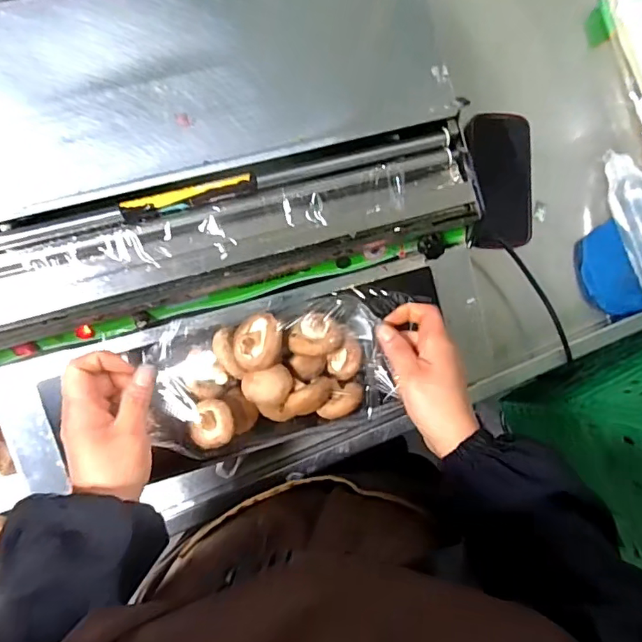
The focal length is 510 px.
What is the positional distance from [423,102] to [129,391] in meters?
0.357

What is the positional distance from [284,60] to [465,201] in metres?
0.208

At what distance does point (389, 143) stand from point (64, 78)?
0.912 ft

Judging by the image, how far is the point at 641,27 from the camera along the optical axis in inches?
24.57

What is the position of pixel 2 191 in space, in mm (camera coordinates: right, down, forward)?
(-258, -106, 441)

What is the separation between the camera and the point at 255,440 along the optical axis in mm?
483

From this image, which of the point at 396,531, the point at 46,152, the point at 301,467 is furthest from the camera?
the point at 301,467

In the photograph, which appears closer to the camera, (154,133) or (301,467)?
(154,133)

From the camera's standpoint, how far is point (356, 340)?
461mm

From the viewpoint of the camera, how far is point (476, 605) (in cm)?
26.5

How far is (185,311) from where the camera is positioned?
0.502 m

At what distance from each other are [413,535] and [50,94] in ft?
1.499

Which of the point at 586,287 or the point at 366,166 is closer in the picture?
the point at 366,166

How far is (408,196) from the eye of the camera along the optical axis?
18.70 inches

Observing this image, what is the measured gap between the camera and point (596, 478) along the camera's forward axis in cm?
55.6

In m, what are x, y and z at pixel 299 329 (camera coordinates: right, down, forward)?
(-0.018, 0.008, 0.453)

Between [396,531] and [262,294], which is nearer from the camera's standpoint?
[396,531]

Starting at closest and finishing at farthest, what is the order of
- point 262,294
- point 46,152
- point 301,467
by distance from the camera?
point 46,152
point 262,294
point 301,467

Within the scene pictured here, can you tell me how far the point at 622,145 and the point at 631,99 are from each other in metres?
0.056

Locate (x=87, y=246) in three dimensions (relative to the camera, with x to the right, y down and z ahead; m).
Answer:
(-0.196, -0.063, 0.450)

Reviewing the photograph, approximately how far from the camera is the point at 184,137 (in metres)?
0.449

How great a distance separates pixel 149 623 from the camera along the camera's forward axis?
0.245m

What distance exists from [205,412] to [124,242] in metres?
0.161
